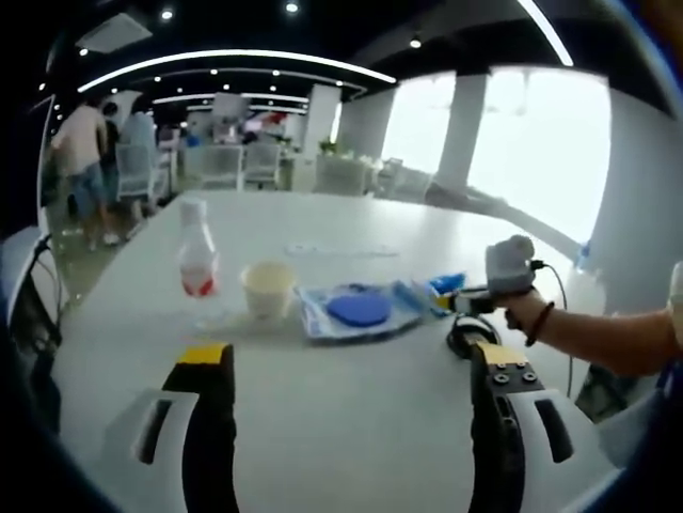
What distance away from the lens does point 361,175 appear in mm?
1904

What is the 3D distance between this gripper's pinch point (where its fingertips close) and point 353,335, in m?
0.185

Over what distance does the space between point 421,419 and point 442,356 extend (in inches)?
4.67

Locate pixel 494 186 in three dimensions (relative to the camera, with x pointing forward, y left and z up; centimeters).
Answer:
(214.2, -164.7, 73.5)

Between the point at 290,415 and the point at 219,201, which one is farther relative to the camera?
the point at 219,201

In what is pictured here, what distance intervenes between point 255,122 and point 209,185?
4.286m

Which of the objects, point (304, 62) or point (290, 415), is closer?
point (290, 415)

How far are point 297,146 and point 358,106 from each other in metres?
1.946

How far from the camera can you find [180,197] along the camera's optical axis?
724mm

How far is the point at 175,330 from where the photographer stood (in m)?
0.233

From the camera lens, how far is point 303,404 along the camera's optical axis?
0.663ft

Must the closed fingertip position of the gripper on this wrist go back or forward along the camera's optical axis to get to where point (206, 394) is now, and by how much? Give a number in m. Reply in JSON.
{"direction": "back", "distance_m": 0.067}

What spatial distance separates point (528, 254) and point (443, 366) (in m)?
0.194

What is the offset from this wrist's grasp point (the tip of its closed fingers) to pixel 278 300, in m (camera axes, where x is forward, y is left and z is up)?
(0.136, 0.085, -0.010)

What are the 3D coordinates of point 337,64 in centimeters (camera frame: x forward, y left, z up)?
(297.6, 22.3, 324.9)

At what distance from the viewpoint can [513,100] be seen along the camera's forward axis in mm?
1667

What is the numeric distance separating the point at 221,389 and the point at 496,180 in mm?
2803

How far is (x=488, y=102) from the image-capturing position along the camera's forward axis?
2.002 meters

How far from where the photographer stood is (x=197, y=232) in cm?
21.1

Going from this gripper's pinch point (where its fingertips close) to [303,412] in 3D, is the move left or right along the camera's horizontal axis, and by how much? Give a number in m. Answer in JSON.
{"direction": "left", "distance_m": 0.047}

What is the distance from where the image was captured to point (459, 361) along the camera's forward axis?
0.289m

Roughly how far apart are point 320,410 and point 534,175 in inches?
101.20

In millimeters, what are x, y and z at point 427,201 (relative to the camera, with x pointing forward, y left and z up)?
(2795, -1001, 644)

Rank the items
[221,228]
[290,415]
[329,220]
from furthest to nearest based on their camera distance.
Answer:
[329,220] > [221,228] > [290,415]

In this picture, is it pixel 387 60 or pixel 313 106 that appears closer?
pixel 387 60

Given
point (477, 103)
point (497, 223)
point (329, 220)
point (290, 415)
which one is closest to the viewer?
point (290, 415)

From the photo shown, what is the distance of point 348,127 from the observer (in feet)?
18.372
